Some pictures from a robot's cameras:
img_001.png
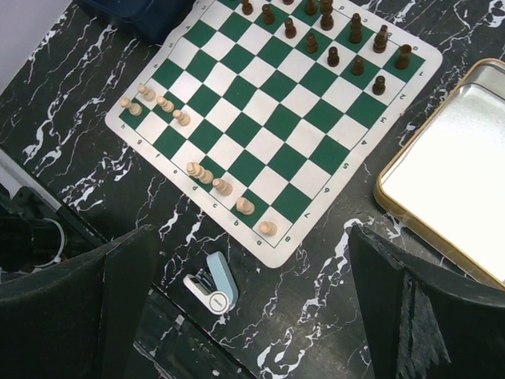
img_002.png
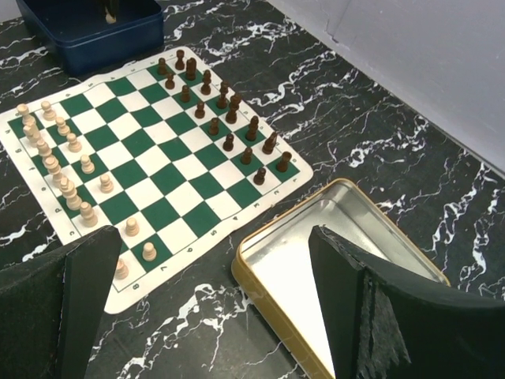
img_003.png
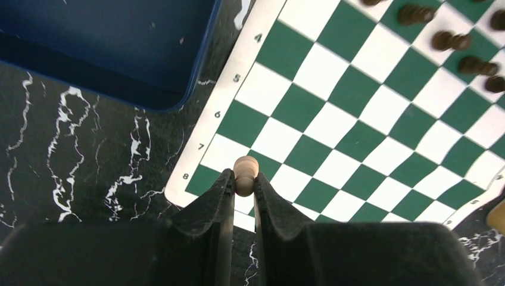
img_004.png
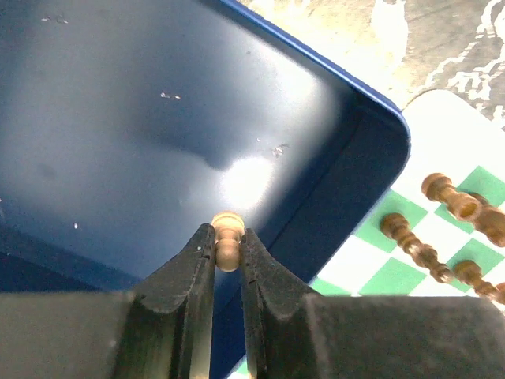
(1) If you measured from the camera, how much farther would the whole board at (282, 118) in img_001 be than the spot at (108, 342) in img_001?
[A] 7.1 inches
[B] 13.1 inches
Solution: [B]
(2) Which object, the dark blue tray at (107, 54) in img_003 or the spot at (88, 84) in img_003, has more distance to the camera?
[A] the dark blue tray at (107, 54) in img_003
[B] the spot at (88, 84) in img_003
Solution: [A]
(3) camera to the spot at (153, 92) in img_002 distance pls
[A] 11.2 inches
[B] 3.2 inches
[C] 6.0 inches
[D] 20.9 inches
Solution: [D]
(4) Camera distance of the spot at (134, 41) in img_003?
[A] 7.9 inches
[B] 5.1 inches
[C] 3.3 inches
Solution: [A]
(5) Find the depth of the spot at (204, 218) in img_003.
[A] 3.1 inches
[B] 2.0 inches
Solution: [A]
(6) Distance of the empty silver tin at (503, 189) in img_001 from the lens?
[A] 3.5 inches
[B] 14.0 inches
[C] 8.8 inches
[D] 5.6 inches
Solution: [B]
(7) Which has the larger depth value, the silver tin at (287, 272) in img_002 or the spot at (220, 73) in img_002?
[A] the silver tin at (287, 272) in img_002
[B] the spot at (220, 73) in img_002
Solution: [B]
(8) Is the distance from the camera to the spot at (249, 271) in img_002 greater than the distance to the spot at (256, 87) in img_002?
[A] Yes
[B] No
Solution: [B]
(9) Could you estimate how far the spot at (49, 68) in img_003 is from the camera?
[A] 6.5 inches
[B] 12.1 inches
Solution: [A]
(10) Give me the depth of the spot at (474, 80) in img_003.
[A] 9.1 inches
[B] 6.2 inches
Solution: [A]
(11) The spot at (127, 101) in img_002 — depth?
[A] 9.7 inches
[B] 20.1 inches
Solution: [B]
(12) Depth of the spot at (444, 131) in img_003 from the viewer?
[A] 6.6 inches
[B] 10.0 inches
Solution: [B]
